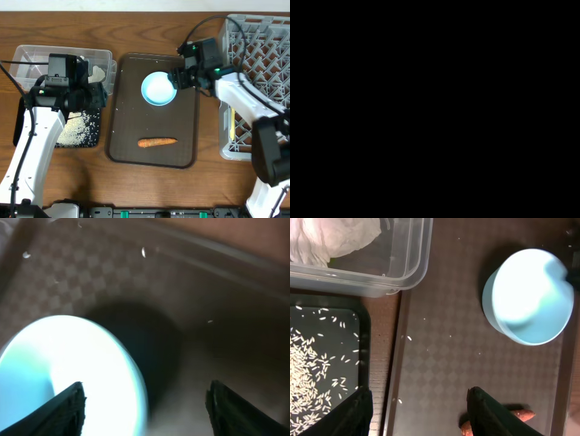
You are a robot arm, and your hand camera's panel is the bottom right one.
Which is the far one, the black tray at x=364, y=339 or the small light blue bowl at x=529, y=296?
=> the small light blue bowl
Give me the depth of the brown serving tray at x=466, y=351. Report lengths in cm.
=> 27.4 cm
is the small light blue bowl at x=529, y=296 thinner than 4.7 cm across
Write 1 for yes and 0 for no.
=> 0
